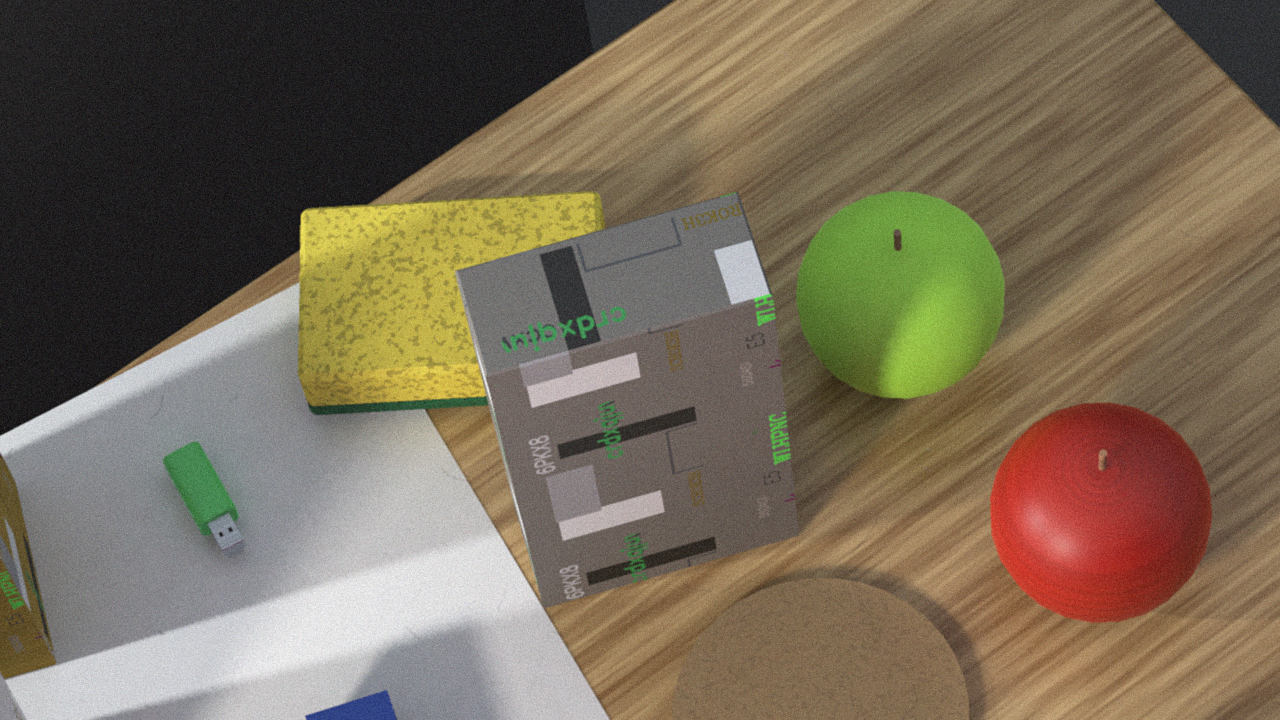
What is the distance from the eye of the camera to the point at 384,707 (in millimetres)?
1280

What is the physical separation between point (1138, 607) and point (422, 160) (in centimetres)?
89.8

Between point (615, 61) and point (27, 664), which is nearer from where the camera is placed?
point (27, 664)

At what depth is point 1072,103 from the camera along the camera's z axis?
4.569ft

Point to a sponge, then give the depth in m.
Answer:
(408, 294), 1.346 m

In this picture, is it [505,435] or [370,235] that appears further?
[370,235]

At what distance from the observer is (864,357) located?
4.272 ft

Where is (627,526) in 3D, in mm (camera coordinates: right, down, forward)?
(-4, 54, 1282)

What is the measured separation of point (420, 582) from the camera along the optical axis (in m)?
1.33

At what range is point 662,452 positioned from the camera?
1.24m

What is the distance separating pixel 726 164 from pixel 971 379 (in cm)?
12.1

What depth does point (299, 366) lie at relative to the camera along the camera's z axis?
133.8 centimetres

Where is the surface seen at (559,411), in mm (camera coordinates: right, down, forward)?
(-24, 16, 1202)

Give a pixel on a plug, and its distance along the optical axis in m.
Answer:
(205,496), 1.335 m

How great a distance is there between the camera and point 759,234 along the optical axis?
1.38 meters

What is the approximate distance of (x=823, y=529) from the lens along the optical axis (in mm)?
1324

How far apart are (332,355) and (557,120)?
0.13 m

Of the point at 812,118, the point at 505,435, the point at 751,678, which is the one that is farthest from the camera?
the point at 812,118

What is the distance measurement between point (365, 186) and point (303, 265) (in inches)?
28.83
